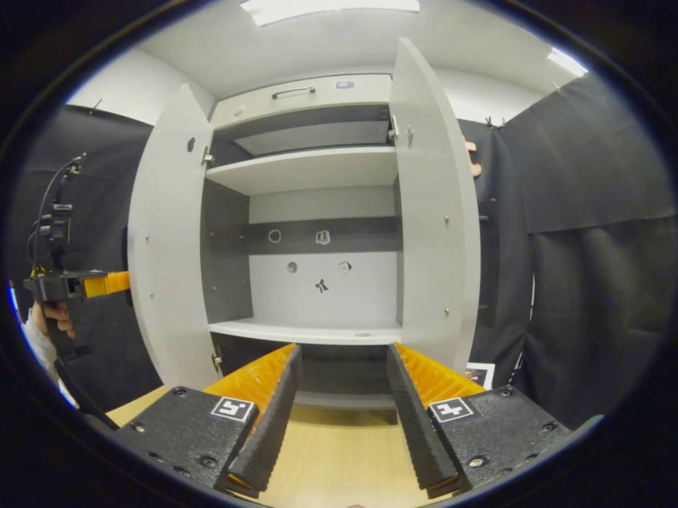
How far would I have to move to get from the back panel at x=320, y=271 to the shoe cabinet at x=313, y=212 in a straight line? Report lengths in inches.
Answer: 9.1
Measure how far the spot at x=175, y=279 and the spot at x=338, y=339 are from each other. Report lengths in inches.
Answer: 16.2
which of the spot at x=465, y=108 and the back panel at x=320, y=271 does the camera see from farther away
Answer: spot at x=465, y=108
